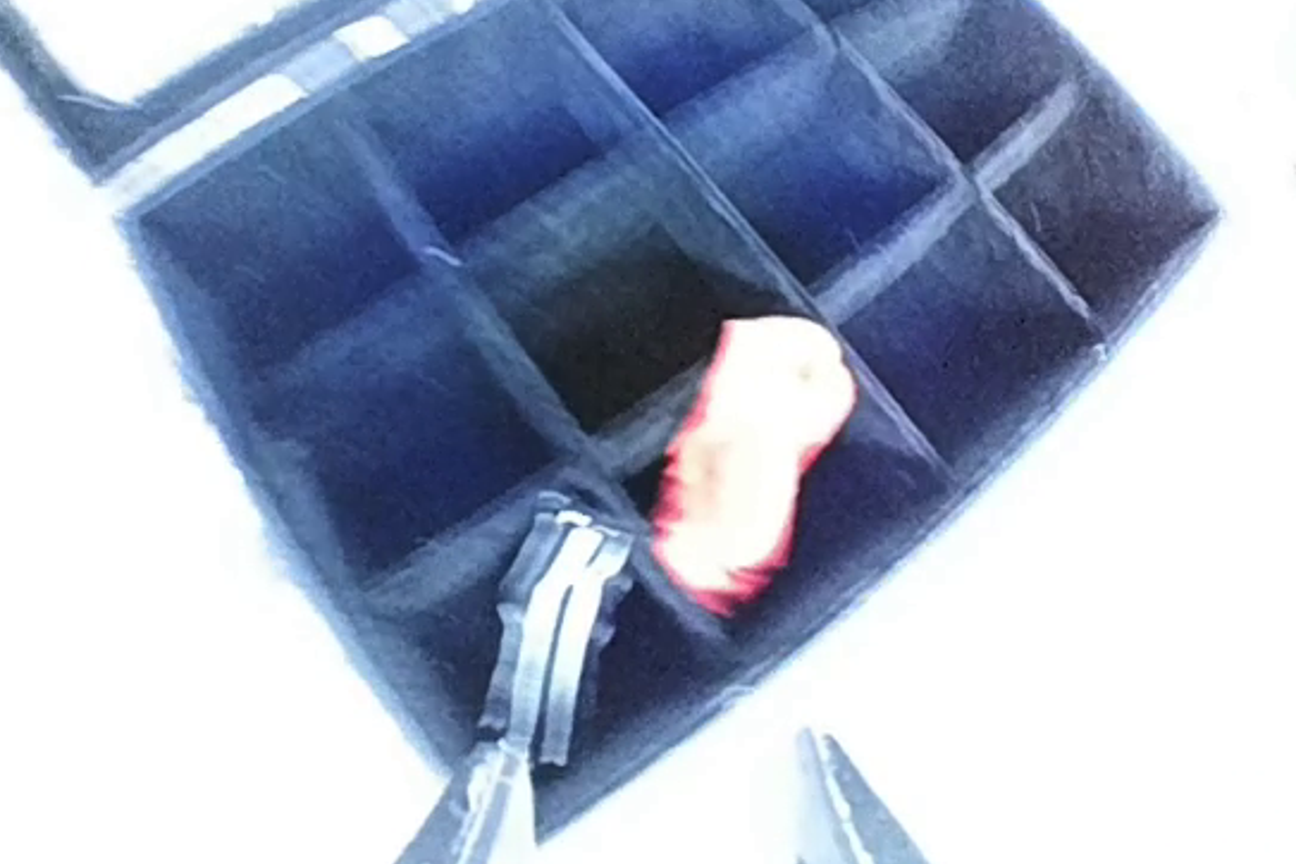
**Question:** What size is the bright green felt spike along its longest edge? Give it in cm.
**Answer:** This image doesn't seem to have a bright green felt spike in it.

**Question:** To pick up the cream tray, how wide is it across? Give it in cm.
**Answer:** I can't answer that: there isn't a cream tray in the photo.

**Question:** Point to the red socks, then give the depth in cm.
**Answer:** column 750, row 457, 24.9 cm

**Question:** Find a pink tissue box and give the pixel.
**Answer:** I don't see the pink tissue box anywhere in the frame.

